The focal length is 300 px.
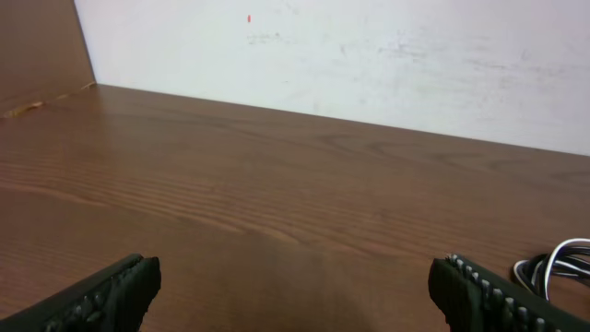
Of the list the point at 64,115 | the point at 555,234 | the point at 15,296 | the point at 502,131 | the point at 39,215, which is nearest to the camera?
the point at 15,296

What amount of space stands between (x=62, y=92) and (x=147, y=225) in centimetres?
45.4

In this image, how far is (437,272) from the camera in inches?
3.89

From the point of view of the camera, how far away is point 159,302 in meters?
0.252

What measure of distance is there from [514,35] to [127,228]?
2.083 feet

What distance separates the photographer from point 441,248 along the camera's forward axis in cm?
33.2

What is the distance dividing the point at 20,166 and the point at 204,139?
0.781 feet

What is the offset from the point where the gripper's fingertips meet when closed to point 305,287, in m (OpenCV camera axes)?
(0.009, 0.078, 0.181)

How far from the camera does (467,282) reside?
8.2 centimetres

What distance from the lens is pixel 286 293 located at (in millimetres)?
269

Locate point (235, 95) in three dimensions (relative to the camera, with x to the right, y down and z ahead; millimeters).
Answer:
(-128, -147, 618)

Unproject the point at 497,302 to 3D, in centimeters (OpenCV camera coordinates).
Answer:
(4.8, 3.2, 7.1)

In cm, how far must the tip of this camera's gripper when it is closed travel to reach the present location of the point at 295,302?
18.9

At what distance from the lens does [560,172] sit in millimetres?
503

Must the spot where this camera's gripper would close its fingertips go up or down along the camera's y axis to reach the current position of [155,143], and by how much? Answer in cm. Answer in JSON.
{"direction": "up", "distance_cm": 7.0}

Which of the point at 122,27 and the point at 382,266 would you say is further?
the point at 122,27

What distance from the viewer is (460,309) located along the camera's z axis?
85 mm

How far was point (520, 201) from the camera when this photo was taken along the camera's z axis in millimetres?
422

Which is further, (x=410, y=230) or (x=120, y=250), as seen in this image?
(x=410, y=230)

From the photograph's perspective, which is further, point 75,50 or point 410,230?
point 75,50

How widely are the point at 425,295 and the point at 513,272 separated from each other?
0.368 feet

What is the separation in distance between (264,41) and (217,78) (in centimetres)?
12.5

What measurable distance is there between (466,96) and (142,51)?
63.7 centimetres

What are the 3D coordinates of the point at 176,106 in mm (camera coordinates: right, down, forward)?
(-240, -119, 594)

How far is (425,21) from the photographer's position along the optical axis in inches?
19.67

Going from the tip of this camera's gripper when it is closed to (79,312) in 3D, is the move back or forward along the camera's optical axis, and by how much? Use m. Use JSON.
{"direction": "back", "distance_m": 0.030}

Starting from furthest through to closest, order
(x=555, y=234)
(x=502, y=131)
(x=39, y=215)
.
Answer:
(x=502, y=131), (x=555, y=234), (x=39, y=215)
